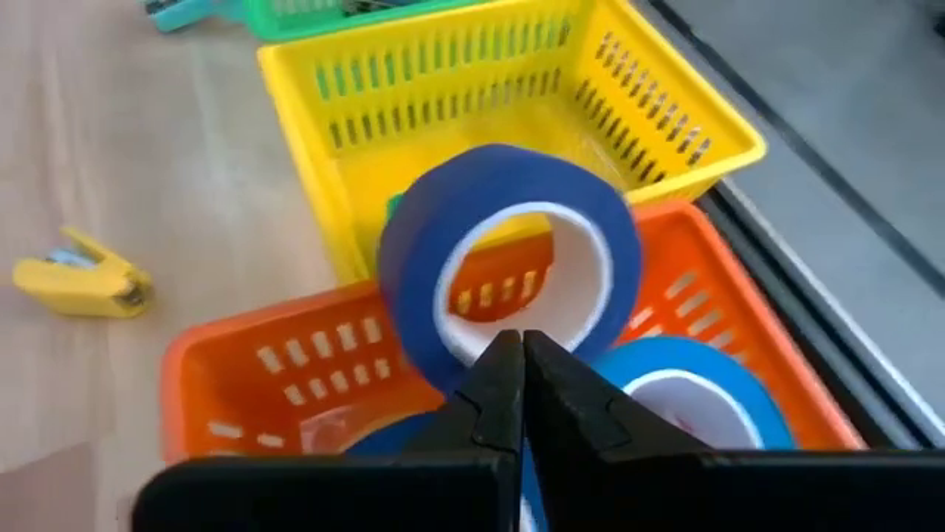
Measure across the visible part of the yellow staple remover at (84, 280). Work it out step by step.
Actual span ~ 2.8 cm
Edge pixels: (63, 314), (105, 247)
Span in pixels = sqrt((105 - 63)**2 + (314 - 247)**2) = 79 px
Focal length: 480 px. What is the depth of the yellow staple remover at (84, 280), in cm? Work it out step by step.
Distance from the camera = focal length * actual span / span in pixels = 480 * 2.8 / 79 = 17.0 cm
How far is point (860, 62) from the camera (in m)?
1.788
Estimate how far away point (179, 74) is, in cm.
24.7
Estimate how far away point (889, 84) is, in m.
1.735
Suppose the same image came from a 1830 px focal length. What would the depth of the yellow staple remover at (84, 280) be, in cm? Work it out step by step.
Distance from the camera = focal length * actual span / span in pixels = 1830 * 2.8 / 79 = 64.9 cm
